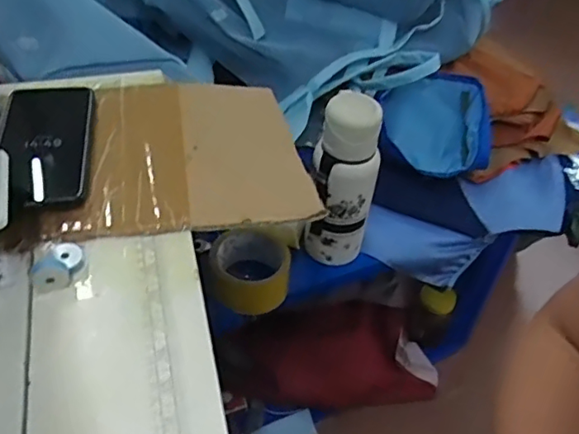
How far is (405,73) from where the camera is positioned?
2.908 feet

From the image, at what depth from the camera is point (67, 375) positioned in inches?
15.23

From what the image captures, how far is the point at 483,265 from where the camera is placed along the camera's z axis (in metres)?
1.068

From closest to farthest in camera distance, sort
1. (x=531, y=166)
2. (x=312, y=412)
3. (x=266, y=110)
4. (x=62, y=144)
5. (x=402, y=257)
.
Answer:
(x=62, y=144) → (x=266, y=110) → (x=402, y=257) → (x=531, y=166) → (x=312, y=412)

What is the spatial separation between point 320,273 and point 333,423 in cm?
47.9

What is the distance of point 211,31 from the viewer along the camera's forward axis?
0.874m

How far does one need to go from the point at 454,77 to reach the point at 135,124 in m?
0.590

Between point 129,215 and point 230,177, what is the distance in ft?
0.511

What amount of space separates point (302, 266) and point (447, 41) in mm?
568

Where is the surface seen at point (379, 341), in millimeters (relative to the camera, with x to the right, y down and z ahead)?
(184, 253, 1123)

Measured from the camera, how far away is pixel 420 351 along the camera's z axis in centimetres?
115.5

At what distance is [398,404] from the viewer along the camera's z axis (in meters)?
1.135

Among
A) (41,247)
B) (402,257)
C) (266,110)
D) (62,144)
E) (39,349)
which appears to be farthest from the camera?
(402,257)

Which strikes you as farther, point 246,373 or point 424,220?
point 246,373

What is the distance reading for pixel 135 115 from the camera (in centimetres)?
56.4

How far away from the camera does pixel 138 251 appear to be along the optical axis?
45.3 centimetres

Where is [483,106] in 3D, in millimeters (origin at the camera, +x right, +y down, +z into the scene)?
(324, -183, 931)

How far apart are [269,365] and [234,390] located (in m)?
0.087

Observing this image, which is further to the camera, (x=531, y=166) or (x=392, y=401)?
(x=392, y=401)

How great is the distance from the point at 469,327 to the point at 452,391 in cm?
14.6

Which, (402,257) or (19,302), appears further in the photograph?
(402,257)

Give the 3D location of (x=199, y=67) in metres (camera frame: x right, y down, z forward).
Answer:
(-0.153, -0.256, 0.983)

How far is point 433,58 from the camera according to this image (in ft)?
2.850
